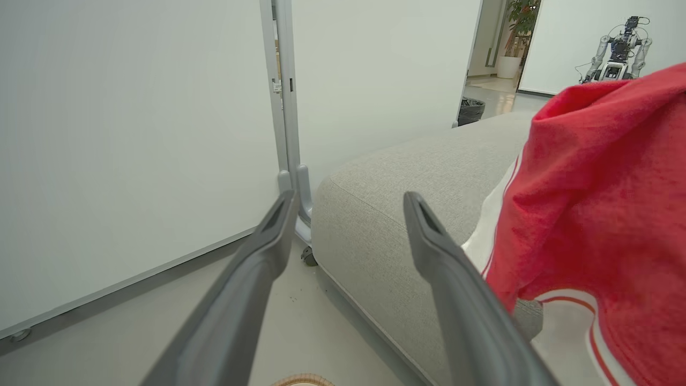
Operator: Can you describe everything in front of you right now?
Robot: I'm looking between my two grey gripper fingers at a pale grey upholstered seat, with red and white fabric on the right. Tall white panels on castors stand on the left and behind the seat. Further back, there's a potted plant, a dark bin and what looks like another robot.
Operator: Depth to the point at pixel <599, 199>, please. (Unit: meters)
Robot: 0.140m
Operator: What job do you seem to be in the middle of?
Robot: I seem to be handling or picking up clothing or cloth around a grey seat, though one view can't confirm it.
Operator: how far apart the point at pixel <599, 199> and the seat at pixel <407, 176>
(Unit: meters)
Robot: 0.368m
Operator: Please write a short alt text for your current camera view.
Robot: A robot gripper near a grey upholstered seat, with red and white fabric to the right and white panels behind.
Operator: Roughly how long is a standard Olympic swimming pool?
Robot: An Olympic swimming pool is 50 metres long.
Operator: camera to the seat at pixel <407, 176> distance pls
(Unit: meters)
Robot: 0.507m
